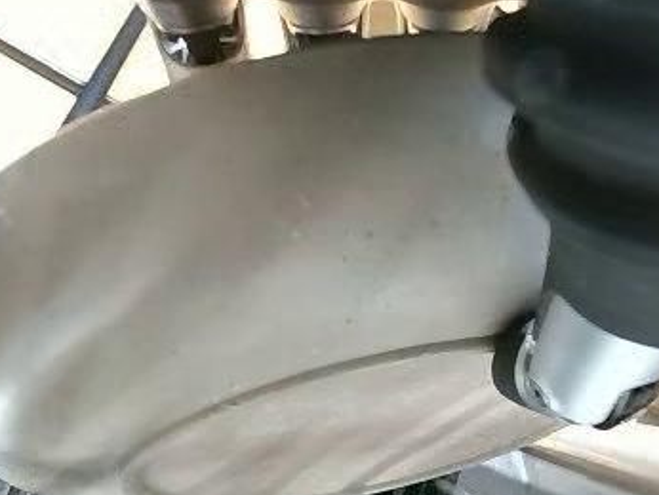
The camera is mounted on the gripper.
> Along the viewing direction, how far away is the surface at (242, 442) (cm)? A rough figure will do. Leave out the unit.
12
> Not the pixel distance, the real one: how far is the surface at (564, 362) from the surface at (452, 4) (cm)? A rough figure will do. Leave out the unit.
6
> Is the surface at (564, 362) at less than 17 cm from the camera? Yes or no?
Yes
